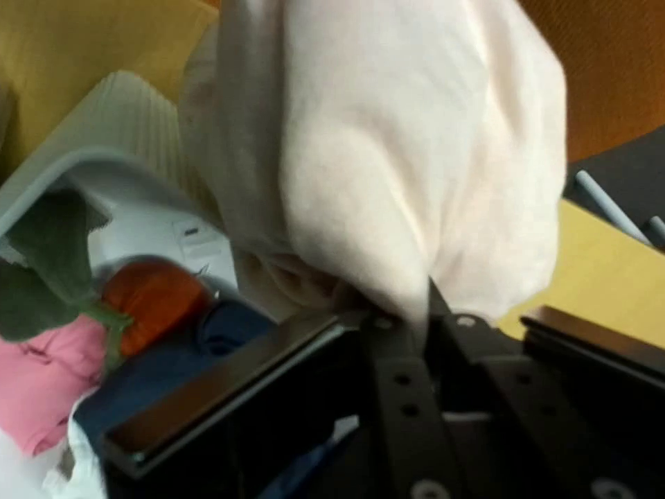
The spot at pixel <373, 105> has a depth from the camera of 129 mm.
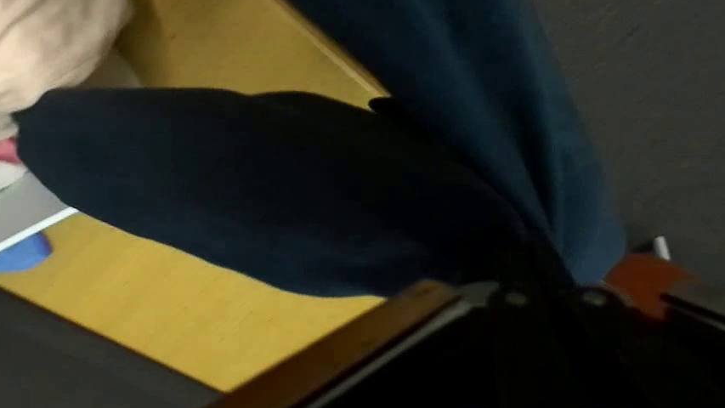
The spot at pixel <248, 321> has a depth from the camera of 810 mm.
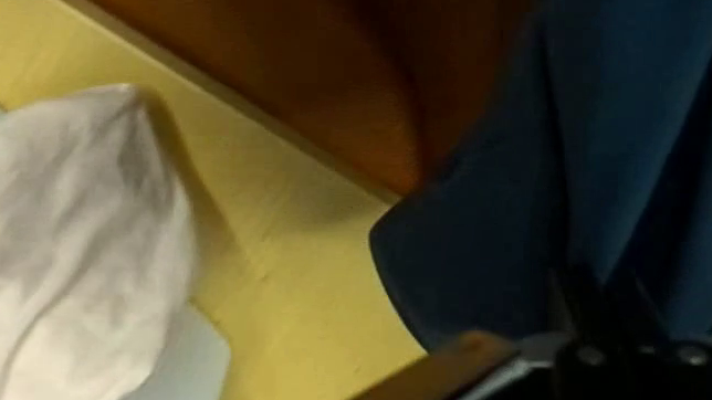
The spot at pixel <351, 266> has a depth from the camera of 533 mm.
